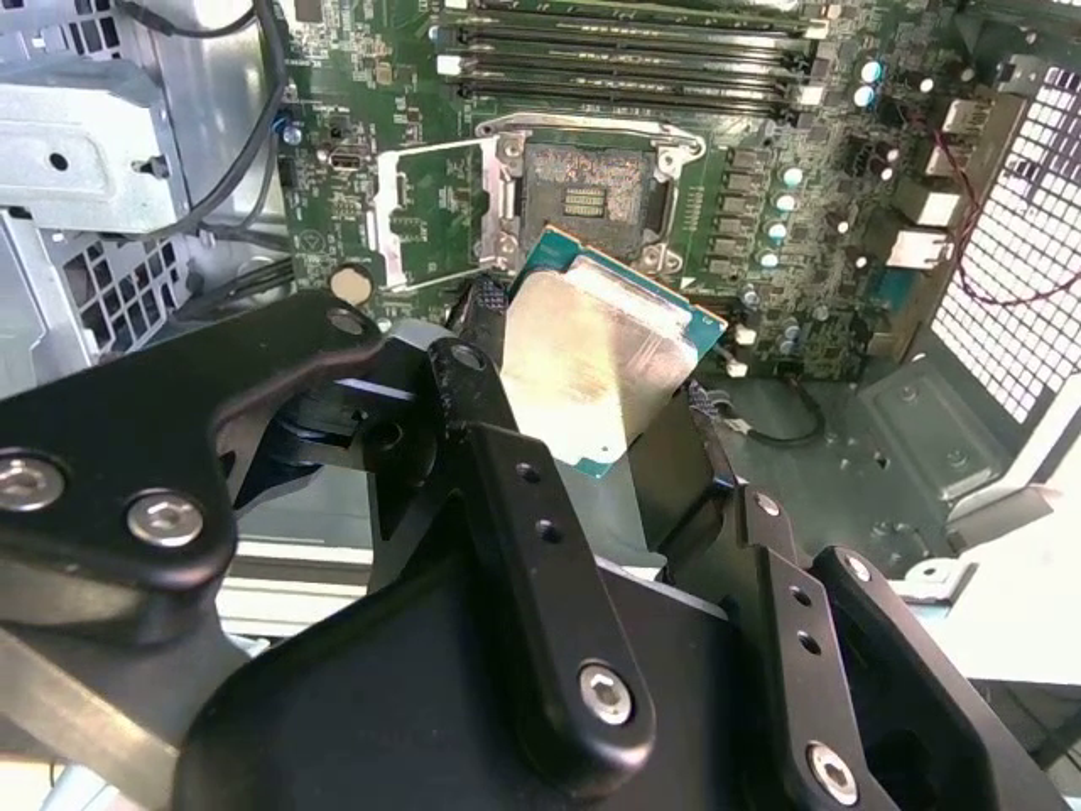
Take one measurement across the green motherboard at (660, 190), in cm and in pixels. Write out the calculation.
Physical span ~ 28.9 cm
Opposite edges: (284, 190), (924, 190)
Span in the image = 924 - 284 = 640 px
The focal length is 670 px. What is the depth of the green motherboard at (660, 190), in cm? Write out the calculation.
Distance from the camera = focal length * physical span / span in the image = 670 * 28.9 / 640 = 30.3 cm
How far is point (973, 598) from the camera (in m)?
0.25
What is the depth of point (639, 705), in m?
0.06
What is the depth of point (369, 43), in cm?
27.8
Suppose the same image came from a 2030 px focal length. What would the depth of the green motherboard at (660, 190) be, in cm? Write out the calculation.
Distance from the camera = focal length * physical span / span in the image = 2030 * 28.9 / 640 = 91.7 cm
